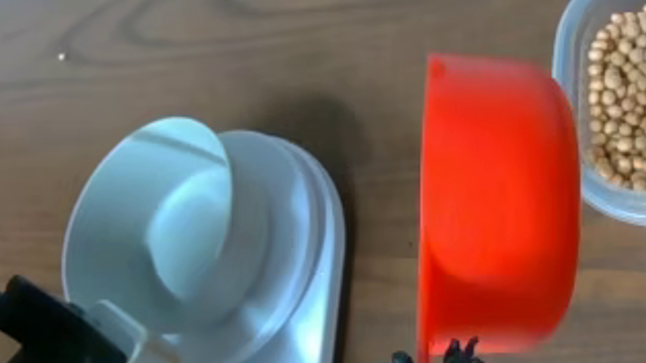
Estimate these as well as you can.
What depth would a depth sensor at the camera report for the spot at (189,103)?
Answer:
The spot at (189,103) sits about 0.513 m away.
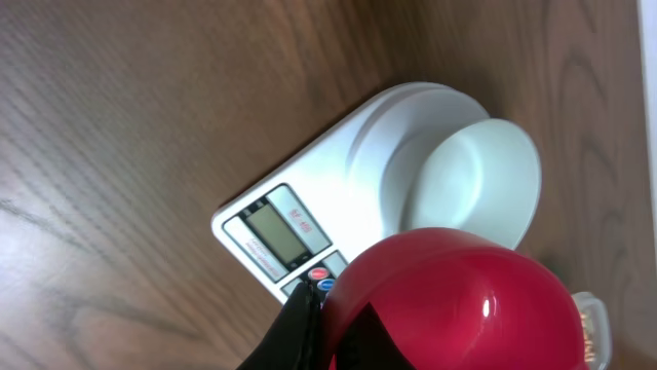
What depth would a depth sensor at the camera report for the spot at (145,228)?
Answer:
The spot at (145,228) sits about 0.226 m away.
